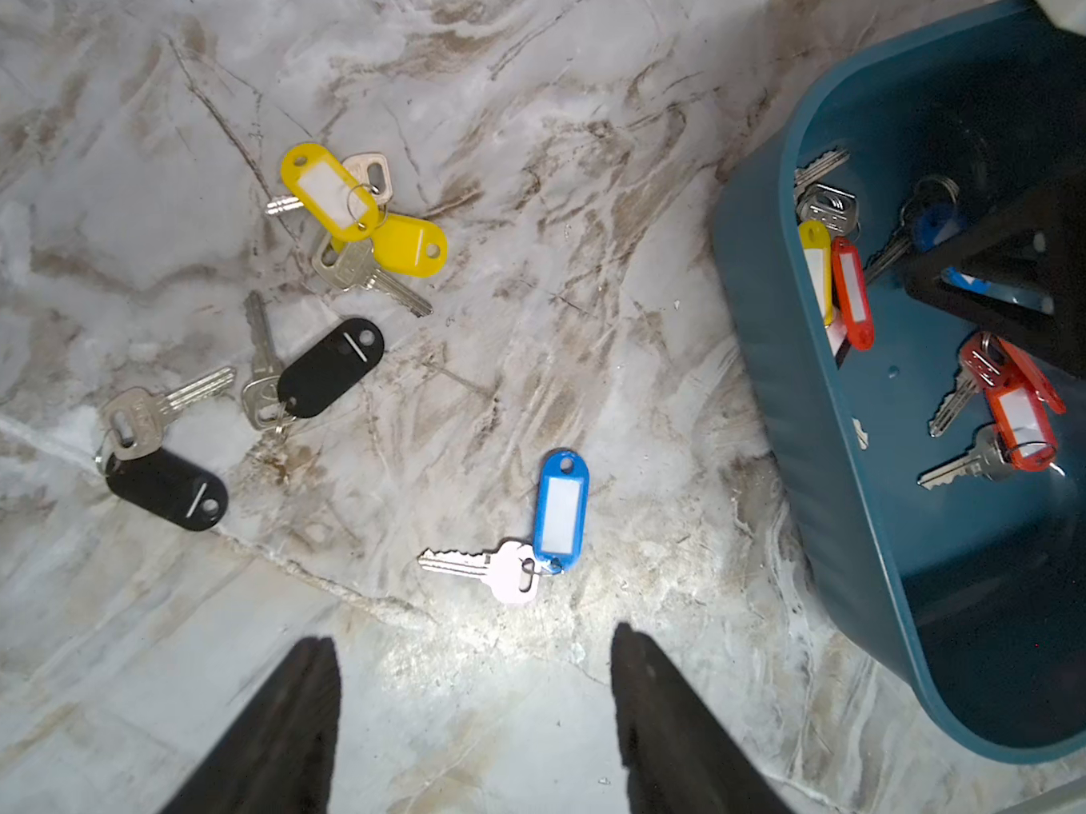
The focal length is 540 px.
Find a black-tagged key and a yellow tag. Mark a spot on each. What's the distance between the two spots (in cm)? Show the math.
Black-tagged key: pixel (329, 369), depth ≈ 22.2 cm
Yellow tag: pixel (335, 195), depth ≈ 21.7 cm
Difference in the image plane ≈ 6.5 cm
Depth difference = 22.2 - 21.7 = 0.5 cm
Total distance = sqrt(difference in the image plane^2 + depth difference^2) = sqrt(6.5^2 + 0.5^2) = 6.5 cm
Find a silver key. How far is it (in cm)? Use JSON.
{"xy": [500, 568], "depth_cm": 23.4}
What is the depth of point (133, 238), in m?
0.217
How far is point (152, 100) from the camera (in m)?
0.218
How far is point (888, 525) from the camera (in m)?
0.253
